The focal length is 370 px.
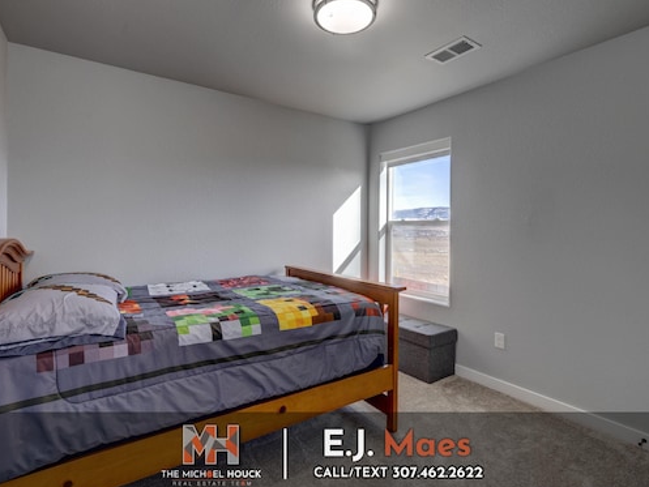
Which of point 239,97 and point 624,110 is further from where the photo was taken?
point 239,97

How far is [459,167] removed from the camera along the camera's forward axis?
119 inches

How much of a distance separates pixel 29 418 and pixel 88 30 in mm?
2031

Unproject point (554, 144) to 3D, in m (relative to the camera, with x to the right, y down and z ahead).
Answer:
(1.52, -0.66, 2.41)

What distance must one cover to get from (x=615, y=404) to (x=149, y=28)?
3.45 meters

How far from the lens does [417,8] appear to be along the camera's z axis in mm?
1837

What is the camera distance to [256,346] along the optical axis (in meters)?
1.73

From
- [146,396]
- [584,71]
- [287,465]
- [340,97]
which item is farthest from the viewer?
[340,97]

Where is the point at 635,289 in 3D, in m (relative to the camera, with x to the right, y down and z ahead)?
(1.76, 0.26, 2.09)

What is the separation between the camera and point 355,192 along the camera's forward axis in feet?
12.7

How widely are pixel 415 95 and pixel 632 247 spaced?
73.0 inches

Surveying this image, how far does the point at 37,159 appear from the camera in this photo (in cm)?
231

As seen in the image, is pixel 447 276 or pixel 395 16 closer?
pixel 395 16

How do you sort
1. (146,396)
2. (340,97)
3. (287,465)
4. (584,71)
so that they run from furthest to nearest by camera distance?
1. (340,97)
2. (584,71)
3. (287,465)
4. (146,396)

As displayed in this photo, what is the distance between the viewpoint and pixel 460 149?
300cm

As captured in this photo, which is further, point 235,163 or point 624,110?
point 235,163

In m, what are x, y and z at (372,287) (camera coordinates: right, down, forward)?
(0.30, 0.28, 2.29)

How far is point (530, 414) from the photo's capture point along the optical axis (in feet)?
7.91

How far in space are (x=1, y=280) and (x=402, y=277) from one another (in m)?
3.01

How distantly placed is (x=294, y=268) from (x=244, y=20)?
6.03ft

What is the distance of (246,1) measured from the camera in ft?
5.91

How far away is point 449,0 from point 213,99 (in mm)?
1922

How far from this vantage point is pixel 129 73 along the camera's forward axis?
8.50ft
